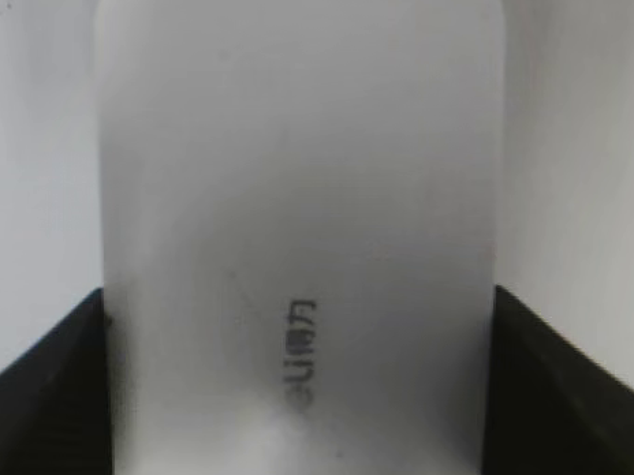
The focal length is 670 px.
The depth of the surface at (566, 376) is 88 millimetres.
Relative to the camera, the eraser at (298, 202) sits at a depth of 105 millimetres.
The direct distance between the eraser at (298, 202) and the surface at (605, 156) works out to 109 millimetres.
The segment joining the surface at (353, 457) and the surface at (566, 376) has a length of 41 millimetres.
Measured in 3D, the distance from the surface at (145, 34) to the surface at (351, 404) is 67 millimetres.
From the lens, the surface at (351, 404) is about 112 millimetres away.
